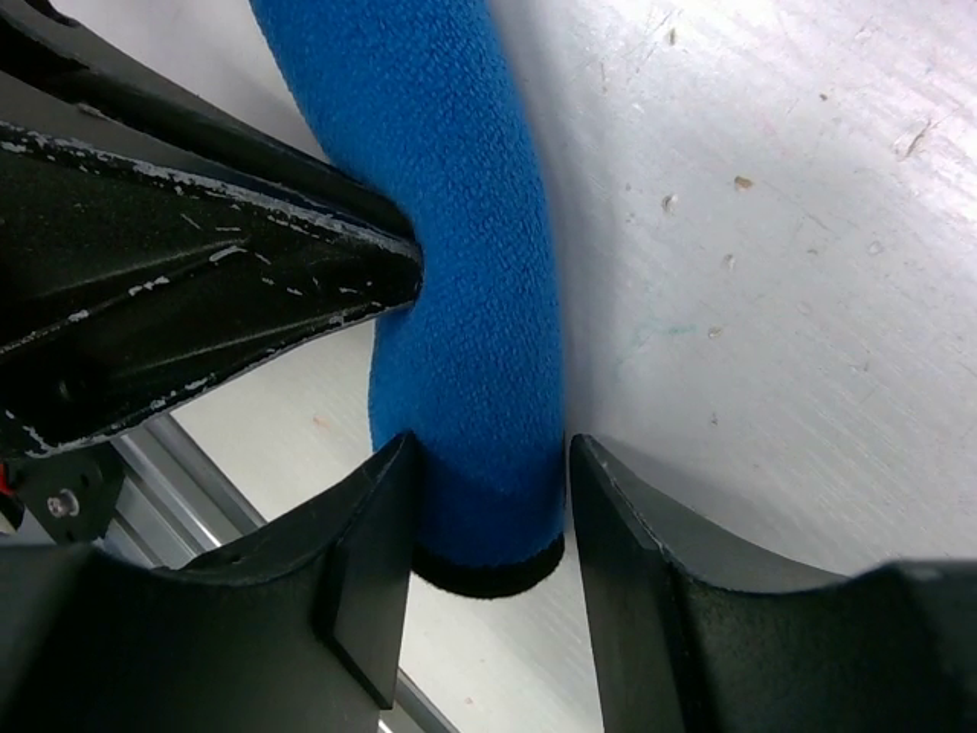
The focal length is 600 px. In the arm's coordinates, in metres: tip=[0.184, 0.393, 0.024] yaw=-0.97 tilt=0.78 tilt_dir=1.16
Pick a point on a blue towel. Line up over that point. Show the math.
Blue towel: pixel (402, 84)
Spot straight below the gripper: (495, 448)
Offset right in the picture ≈ -0.008 m
Offset up in the picture ≈ 0.080 m
Picture right, in the arm's axes = (cos(yaw), sin(yaw)) = (cos(-0.97), sin(-0.97)) = (0.565, -0.825)
Picture up, in the arm's axes = (-sin(yaw), cos(yaw)) = (0.825, 0.565)
Move = offset right × picture right + offset up × picture up = -0.008 × (0.565, -0.825) + 0.080 × (0.825, 0.565) = (0.061, 0.052) m
Target = tip + move = (0.184, 0.393) + (0.061, 0.052) = (0.245, 0.445) m
Distance to move = √(0.061² + 0.052²) = 0.080 m
Lined up already (within 0.02 m)? 0.080 ≥ 0.02, so no
